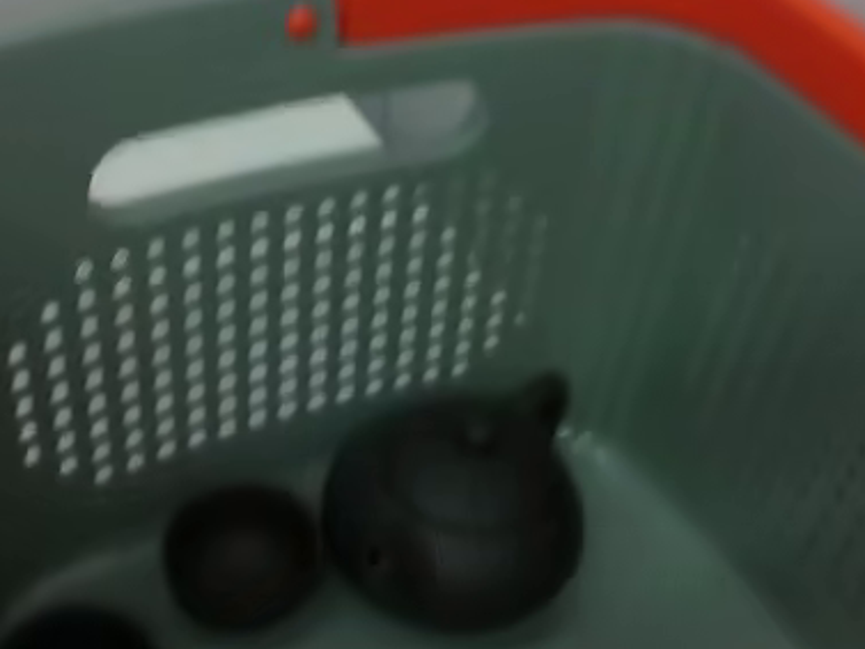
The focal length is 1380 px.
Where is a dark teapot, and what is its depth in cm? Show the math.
Position in the image: (455, 510)
Edges: (328, 549), (575, 487)
Apparent size = sqrt((575 - 328)^2 + (549 - 487)^2) = 255 px
Real size: about 7.7 cm
Distance from the camera = focal length * real size / apparent size = 1380 * 7.7 / 255 = 41.7 cm
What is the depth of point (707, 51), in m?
0.382
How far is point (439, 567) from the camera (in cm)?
39.8
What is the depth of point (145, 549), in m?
0.429
